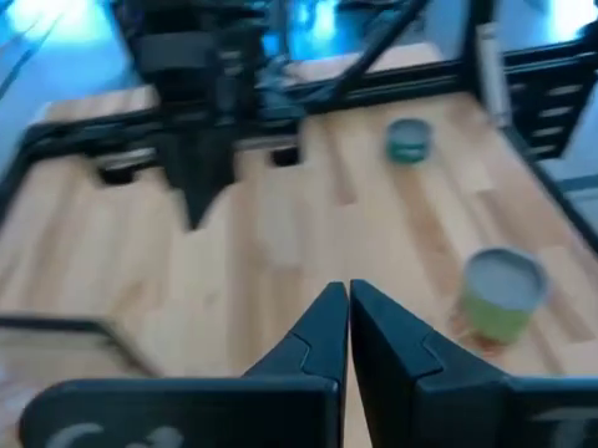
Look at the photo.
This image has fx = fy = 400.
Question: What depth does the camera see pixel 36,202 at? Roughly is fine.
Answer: ~58 centimetres

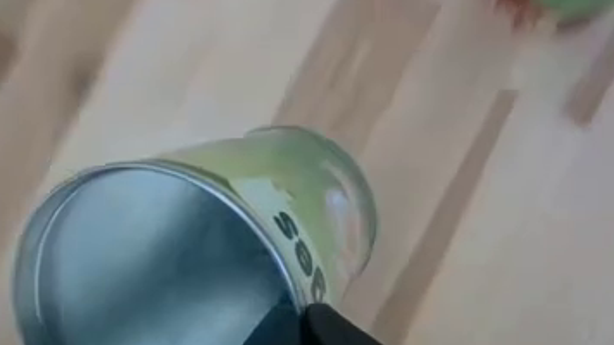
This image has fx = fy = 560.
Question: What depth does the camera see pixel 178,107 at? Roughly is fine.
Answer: ~28 centimetres

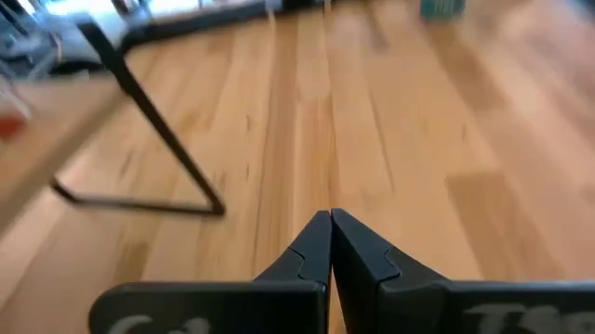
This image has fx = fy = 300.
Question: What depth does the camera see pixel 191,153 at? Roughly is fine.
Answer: ~35 centimetres

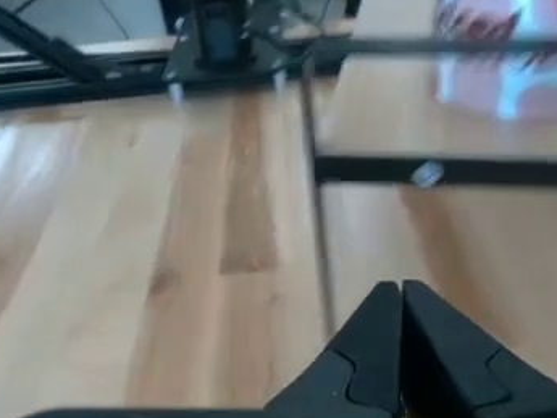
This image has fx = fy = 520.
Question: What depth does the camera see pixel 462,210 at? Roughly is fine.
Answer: ~36 centimetres

